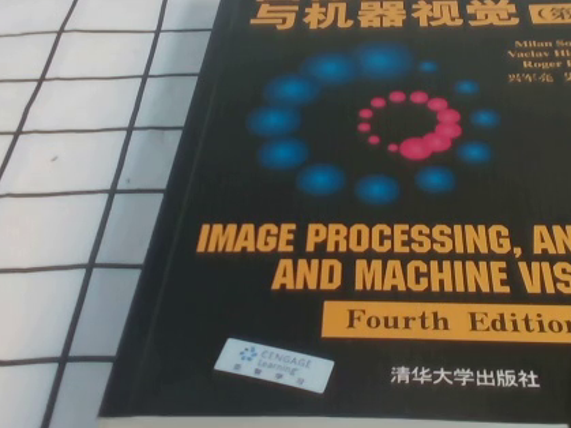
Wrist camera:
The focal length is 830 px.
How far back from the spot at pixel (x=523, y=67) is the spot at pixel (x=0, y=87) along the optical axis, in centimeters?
8.8 centimeters

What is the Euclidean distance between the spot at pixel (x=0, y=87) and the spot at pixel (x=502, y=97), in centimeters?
24.2 centimeters

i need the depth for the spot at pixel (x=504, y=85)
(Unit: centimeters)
31.5 centimeters

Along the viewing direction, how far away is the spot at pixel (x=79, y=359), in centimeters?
28.5 centimeters

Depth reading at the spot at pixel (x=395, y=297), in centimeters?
24.2 centimeters

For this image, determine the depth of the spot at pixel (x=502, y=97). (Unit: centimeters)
30.9 centimeters

